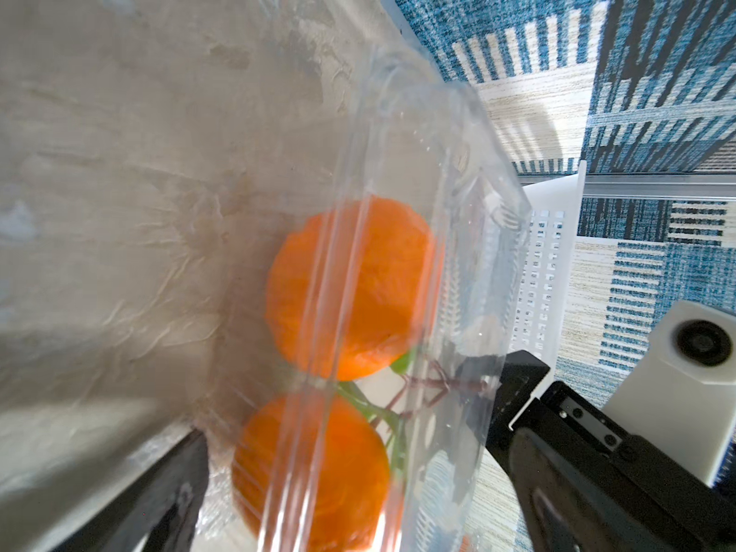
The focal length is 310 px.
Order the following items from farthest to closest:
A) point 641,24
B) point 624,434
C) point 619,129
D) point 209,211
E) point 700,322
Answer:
point 619,129, point 641,24, point 624,434, point 700,322, point 209,211

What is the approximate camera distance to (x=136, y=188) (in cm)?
8.0

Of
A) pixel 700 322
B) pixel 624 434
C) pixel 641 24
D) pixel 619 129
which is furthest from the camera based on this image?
pixel 619 129

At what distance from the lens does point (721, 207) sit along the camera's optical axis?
1.571 feet

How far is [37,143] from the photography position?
0.206 ft

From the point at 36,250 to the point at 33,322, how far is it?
0.049ft

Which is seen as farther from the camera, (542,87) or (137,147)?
(542,87)

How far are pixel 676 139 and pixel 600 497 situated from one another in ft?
1.62

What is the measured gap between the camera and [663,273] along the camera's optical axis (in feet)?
1.69

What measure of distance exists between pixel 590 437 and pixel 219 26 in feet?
0.88

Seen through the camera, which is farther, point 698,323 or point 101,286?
point 698,323

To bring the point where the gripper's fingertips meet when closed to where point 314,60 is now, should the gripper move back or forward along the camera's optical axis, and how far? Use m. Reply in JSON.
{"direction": "forward", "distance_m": 0.029}

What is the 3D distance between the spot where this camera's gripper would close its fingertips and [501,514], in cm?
73.9

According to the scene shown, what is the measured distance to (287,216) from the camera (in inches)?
4.92

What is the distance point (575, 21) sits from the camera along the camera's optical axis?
216 mm

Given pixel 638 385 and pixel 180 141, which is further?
pixel 638 385

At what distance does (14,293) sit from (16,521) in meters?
0.05

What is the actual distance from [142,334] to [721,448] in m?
0.26

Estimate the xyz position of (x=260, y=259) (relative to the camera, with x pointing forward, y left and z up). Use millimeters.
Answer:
(117, 41, 6)

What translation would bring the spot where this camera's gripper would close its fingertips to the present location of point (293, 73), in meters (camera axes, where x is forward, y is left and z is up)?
(0.021, 0.027, 0.122)

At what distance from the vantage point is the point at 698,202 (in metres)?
0.49

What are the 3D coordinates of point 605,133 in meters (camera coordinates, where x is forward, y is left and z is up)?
(0.386, -0.296, 0.167)

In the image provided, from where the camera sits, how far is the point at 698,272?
492 mm

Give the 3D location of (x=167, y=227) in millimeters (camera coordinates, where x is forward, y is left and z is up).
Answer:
(87, 58, 13)

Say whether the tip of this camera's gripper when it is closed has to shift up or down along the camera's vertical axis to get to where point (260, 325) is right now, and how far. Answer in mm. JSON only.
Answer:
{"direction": "up", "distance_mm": 30}

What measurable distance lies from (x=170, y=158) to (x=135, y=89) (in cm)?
1.6

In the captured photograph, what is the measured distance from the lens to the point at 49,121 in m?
0.06
